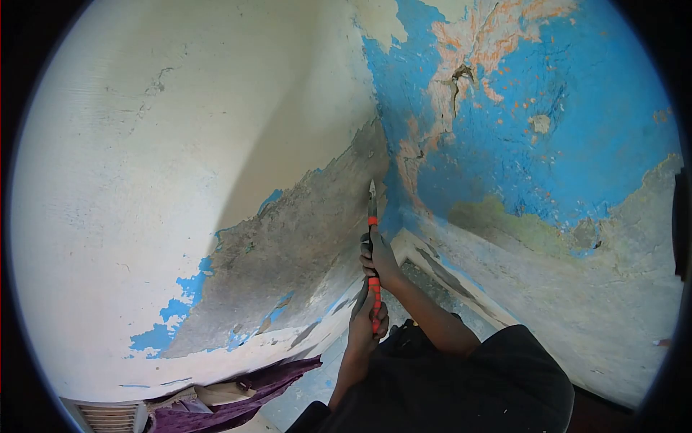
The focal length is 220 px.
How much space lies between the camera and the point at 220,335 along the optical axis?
37.5 centimetres

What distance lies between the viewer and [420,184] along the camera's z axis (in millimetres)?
497

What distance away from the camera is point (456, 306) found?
1.678 meters

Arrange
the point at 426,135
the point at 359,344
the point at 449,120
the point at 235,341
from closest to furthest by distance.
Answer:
the point at 449,120
the point at 426,135
the point at 359,344
the point at 235,341

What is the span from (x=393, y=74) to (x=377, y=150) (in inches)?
7.67

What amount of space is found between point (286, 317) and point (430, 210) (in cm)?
51.9

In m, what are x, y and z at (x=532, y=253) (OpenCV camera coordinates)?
(0.358, 0.057, 0.325)

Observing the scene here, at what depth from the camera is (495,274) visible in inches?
22.30

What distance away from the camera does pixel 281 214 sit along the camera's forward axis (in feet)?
1.078

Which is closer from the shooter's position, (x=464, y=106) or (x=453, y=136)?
(x=464, y=106)

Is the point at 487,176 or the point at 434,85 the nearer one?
the point at 434,85

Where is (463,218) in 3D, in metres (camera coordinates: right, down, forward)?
(0.262, -0.014, 0.473)

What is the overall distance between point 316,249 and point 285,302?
7.02 inches

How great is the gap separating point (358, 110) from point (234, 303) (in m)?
0.404

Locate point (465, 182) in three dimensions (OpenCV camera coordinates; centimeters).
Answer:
(20.0, -7.3, 34.7)

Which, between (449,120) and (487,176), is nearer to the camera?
(449,120)

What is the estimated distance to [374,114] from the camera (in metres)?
0.351

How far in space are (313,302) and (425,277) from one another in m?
1.379

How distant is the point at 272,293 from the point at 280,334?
0.968 feet

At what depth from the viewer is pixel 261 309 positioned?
0.459 m

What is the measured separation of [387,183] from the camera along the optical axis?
57.8cm

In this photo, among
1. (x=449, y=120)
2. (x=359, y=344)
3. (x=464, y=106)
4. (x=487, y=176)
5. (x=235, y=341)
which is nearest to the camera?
(x=464, y=106)

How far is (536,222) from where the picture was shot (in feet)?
0.850
